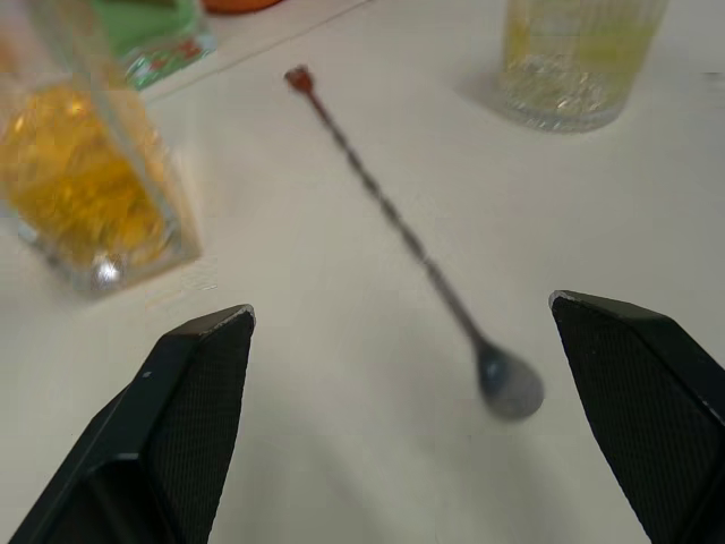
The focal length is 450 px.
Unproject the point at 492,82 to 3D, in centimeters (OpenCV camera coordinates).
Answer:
(7.7, -11.1, 26.2)

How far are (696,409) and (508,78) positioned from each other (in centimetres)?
21.2

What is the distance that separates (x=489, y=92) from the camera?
0.838 feet

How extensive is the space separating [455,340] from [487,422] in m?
0.031

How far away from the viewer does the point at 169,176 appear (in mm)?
210

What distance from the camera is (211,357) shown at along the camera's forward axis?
0.249ft

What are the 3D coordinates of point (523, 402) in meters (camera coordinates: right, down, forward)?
(0.051, 0.041, 0.140)

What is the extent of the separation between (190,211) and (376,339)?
11.9 centimetres

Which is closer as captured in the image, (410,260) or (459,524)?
(459,524)

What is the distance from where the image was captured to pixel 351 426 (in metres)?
0.142

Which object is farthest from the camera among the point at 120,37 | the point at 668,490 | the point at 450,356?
the point at 120,37

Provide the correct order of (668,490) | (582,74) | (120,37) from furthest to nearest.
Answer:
(120,37)
(582,74)
(668,490)

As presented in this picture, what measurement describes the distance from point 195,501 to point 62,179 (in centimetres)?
13.7

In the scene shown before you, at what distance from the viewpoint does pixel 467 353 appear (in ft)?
0.510

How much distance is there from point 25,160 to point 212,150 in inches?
4.53

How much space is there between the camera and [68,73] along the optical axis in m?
0.153

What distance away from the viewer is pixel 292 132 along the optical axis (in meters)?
0.254

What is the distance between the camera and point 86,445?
0.192 ft

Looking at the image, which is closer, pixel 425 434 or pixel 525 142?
pixel 425 434

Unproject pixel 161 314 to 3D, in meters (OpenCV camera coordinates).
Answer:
(-0.082, 0.017, 0.183)

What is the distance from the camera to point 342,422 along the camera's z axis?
143mm

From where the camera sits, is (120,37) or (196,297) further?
(120,37)

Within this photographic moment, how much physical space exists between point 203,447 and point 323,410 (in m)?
0.078
